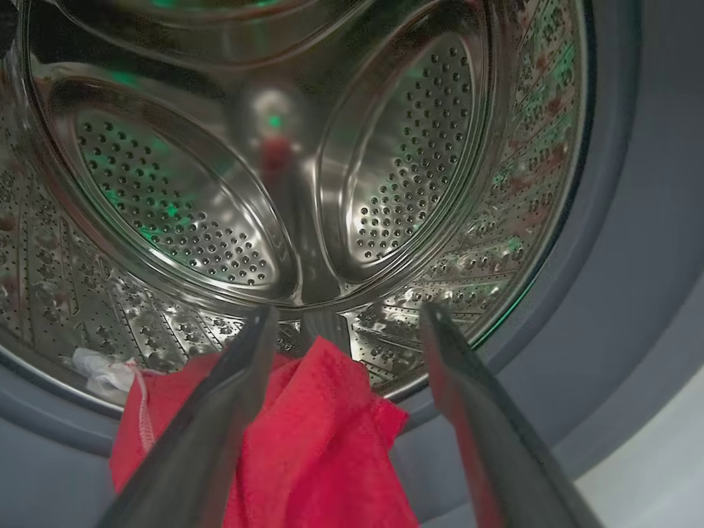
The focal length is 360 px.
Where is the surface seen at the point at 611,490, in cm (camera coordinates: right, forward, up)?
(9.6, 13.0, -8.4)

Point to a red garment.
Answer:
[317,441]

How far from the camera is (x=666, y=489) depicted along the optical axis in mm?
131

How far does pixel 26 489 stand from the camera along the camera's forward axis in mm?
165

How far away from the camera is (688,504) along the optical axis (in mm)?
133

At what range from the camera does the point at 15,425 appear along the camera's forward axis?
187 mm

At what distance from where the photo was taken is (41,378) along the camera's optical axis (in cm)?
21.0

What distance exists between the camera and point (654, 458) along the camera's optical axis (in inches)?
4.78

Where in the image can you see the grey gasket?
(647, 221)

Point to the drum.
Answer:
(185, 221)

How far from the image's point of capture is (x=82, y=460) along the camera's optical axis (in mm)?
196

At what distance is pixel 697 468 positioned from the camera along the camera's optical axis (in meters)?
0.126
